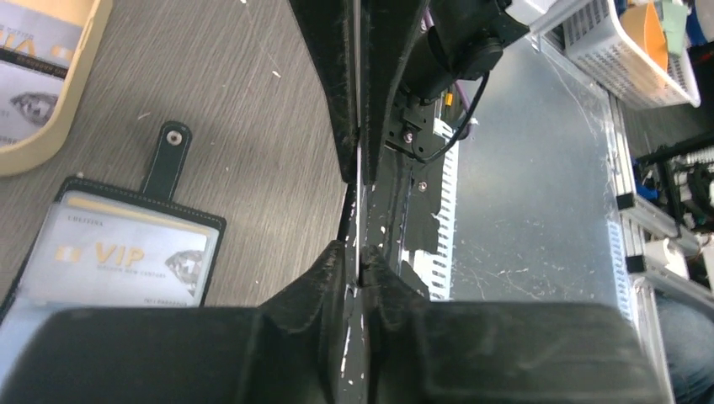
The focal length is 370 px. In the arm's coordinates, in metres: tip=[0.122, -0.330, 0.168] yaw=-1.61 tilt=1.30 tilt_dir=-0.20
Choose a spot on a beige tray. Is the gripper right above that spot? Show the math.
Beige tray: pixel (33, 155)
Where the gripper would land: (252, 294)
Offset right in the image ≈ -0.141 m
Offset up in the image ≈ 0.065 m
Image right, in the arm's axes = (cos(yaw), sin(yaw)) = (cos(-1.61), sin(-1.61)) = (-0.039, -0.999)
Image up, in the arm's axes = (-sin(yaw), cos(yaw)) = (0.999, -0.039)
Move = offset right * image right + offset up * image up = -0.141 * (-0.039, -0.999) + 0.065 * (0.999, -0.039) = (0.070, 0.138) m
Goal = tip + move = (0.122, -0.330) + (0.070, 0.138) = (0.192, -0.192) m
Distance to move = sqrt(0.070^2 + 0.138^2) = 0.155 m
Lined up (within 0.02 m)? 0.155 >= 0.02, so no
